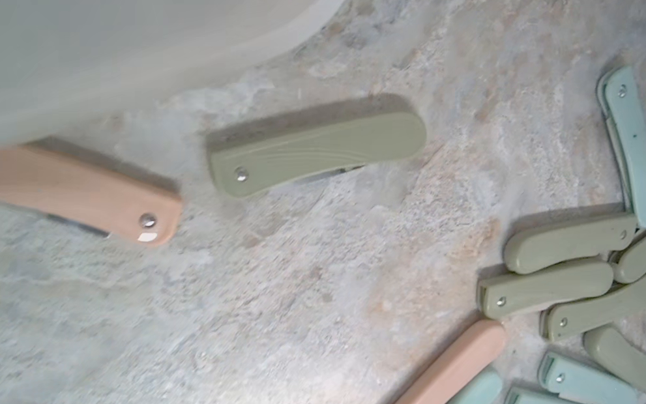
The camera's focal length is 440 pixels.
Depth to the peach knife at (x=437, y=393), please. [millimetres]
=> about 226 millimeters
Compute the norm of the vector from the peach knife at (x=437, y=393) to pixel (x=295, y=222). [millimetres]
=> about 117 millimeters
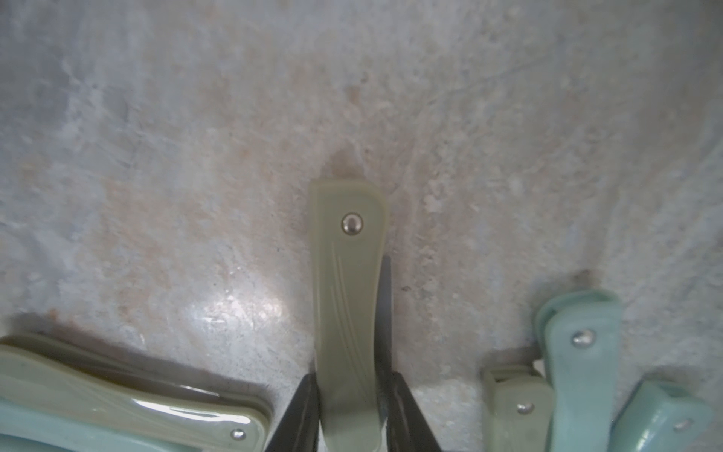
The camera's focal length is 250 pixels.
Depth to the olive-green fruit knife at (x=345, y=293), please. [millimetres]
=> about 74 millimeters
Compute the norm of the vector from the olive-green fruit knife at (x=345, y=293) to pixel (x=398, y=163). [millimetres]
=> about 38 millimeters
